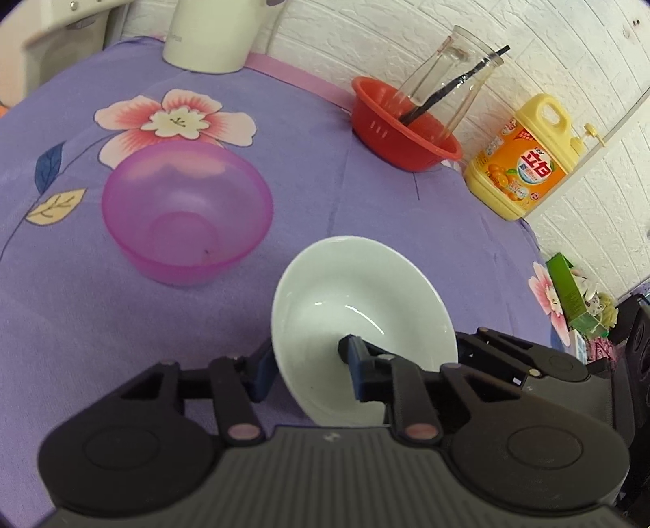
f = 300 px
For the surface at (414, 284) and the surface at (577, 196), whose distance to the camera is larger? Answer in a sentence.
The surface at (577, 196) sits farther back.

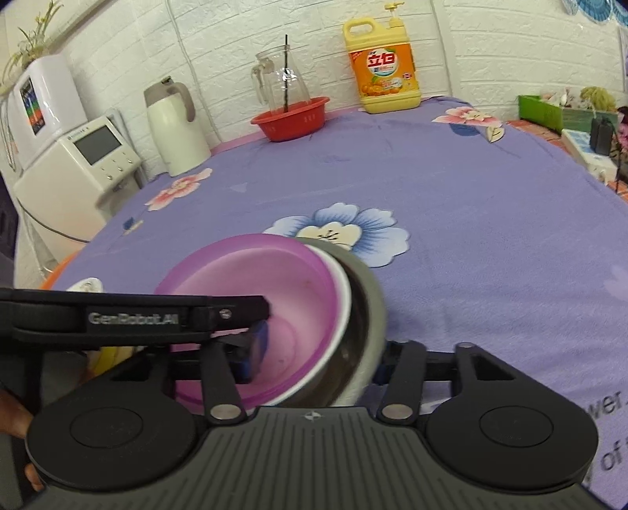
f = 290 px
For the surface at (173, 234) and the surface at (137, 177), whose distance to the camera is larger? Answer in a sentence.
The surface at (137, 177) sits farther back.

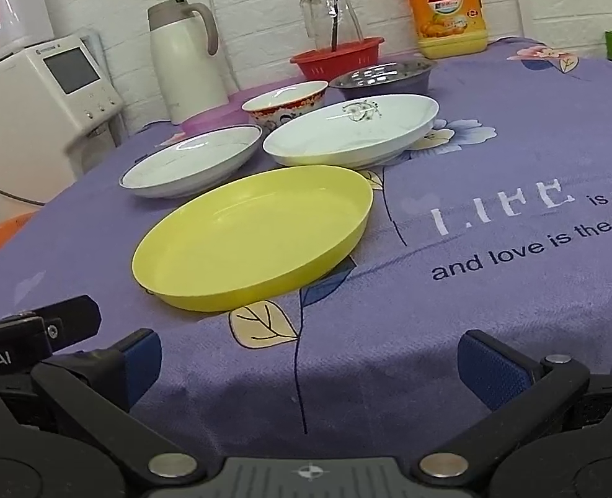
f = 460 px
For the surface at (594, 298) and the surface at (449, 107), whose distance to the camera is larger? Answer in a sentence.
The surface at (449, 107) sits farther back.

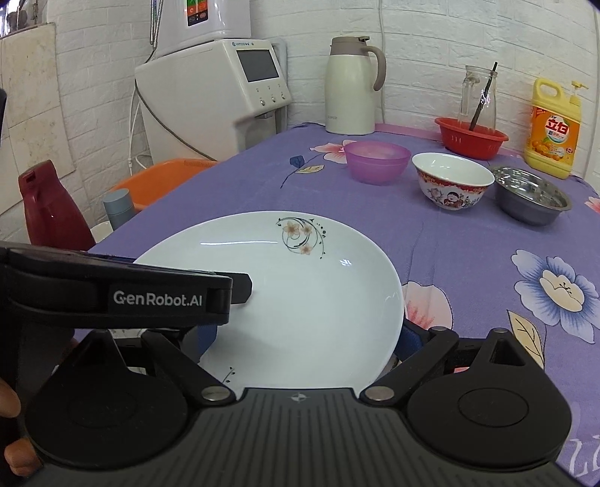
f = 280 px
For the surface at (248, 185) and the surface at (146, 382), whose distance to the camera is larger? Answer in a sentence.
The surface at (248, 185) sits farther back.

